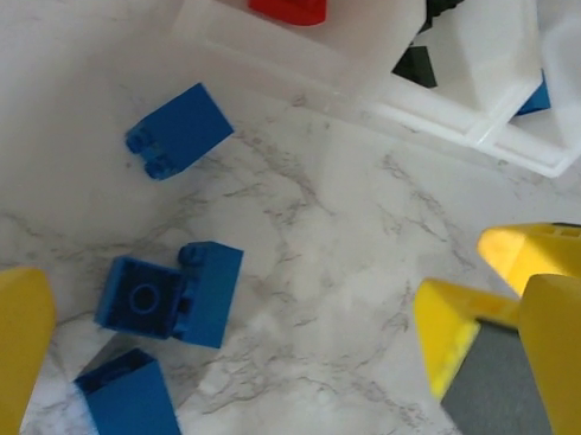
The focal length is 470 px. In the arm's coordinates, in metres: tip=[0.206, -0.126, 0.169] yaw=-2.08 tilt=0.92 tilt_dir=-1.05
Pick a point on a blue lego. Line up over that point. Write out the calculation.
Blue lego: pixel (185, 128)
Where the gripper would land: (111, 274)
Error right in the image: about 0.027 m
Error up in the image: about 0.071 m
Image right, in the arm's axes = (cos(yaw), sin(yaw)) = (cos(-2.08), sin(-2.08)) = (-0.487, -0.873)
Image up, in the arm's axes = (-sin(yaw), cos(yaw)) = (0.873, -0.487)
Move = error right * image right + error up * image up = 0.027 * (-0.487, -0.873) + 0.071 * (0.873, -0.487) = (0.049, -0.058) m
Goal = tip + move = (0.206, -0.126) + (0.049, -0.058) = (0.255, -0.184) m
Length of the move = sqrt(0.049^2 + (-0.058)^2) = 0.076 m
Lined up to begin with (within 0.02 m)? 0.076 >= 0.02, so no
